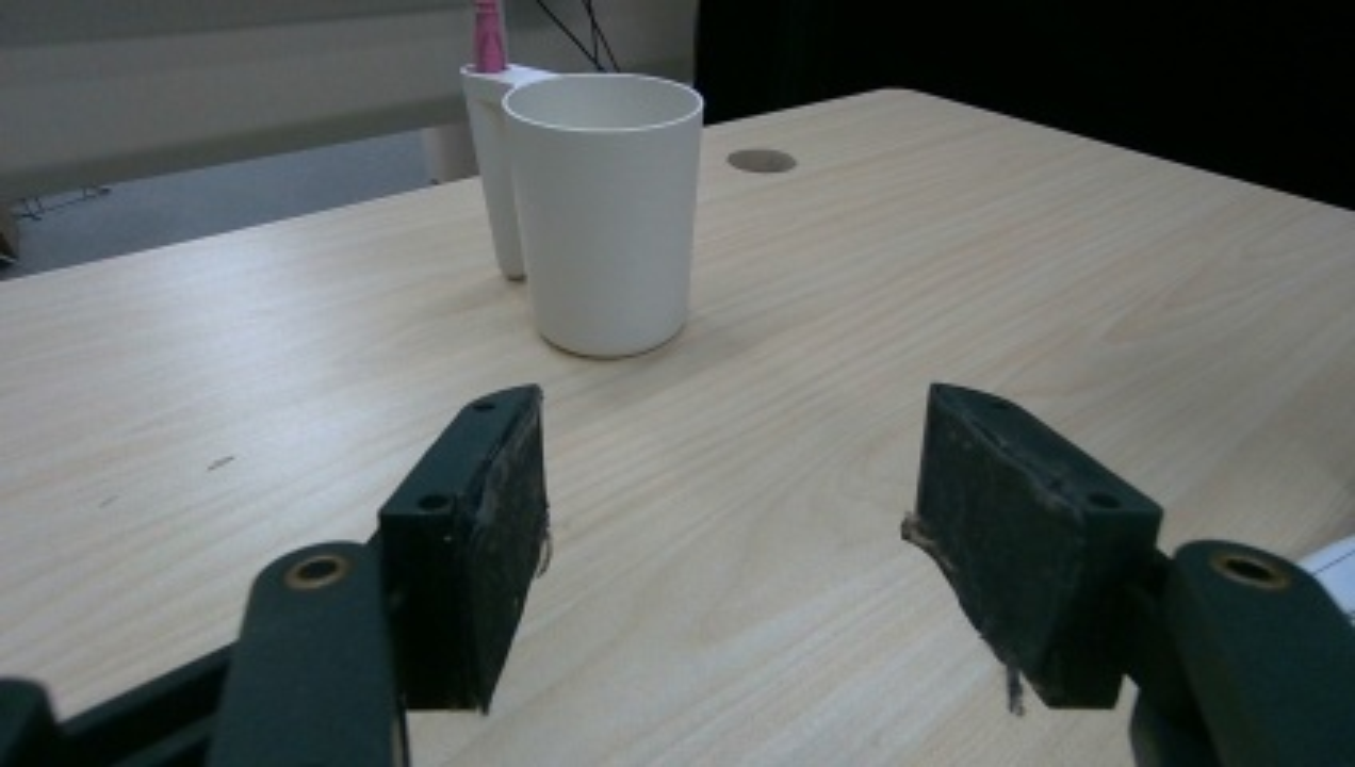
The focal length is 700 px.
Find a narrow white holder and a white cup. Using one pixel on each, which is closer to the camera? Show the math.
Narrow white holder: at (490, 158), depth ~ 30.3 cm
White cup: at (605, 206), depth ~ 24.5 cm
Comparison: 24.5 < 30.3
Closer: white cup
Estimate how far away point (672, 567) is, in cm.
20.7
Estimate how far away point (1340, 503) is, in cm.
23.4
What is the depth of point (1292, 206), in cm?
43.6
